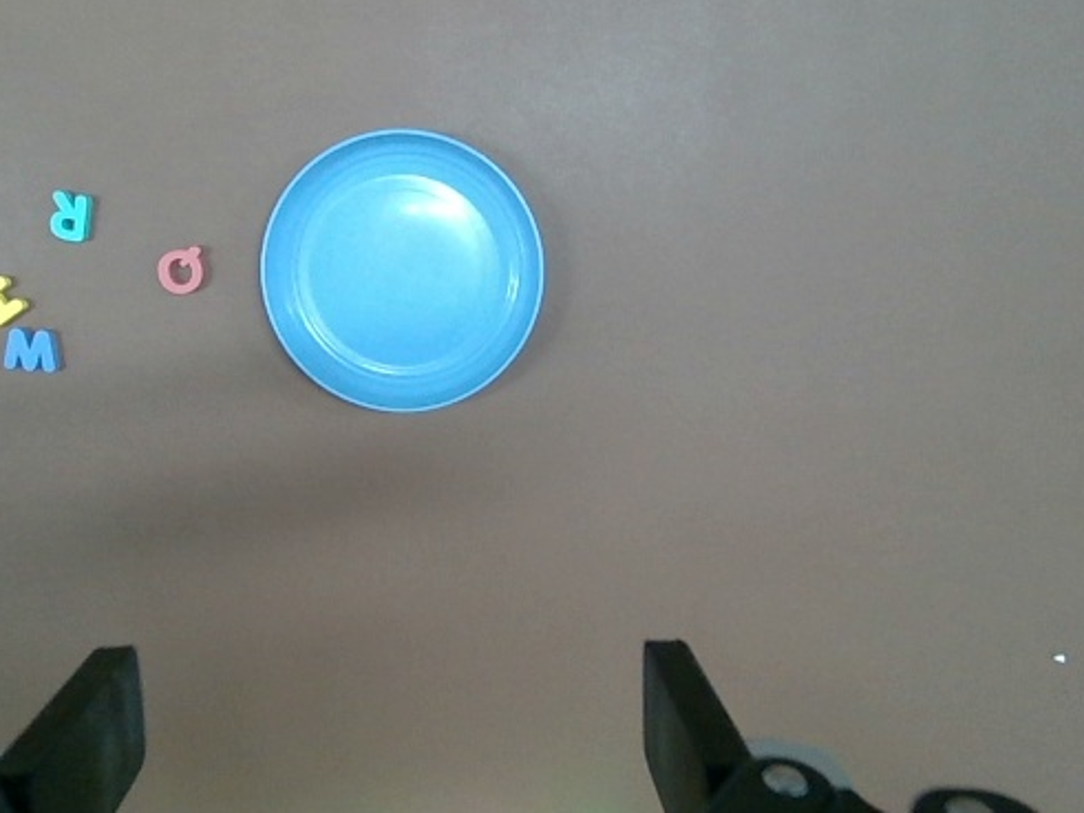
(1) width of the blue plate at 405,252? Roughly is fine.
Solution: 8 inches
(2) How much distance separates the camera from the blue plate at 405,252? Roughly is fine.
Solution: 24 inches
